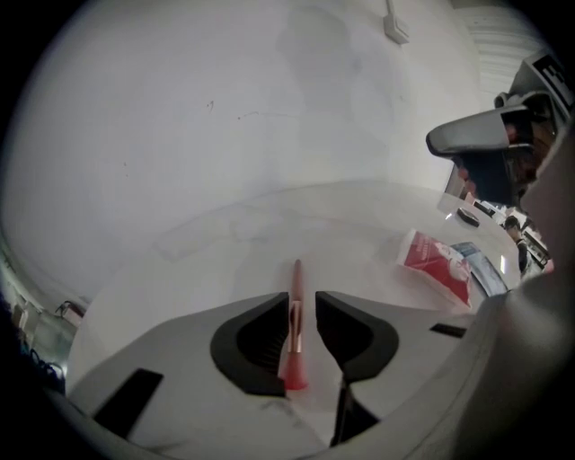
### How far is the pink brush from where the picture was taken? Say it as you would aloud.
One hundred thirty-nine millimetres

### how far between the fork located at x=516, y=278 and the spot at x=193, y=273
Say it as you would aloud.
Fork not found

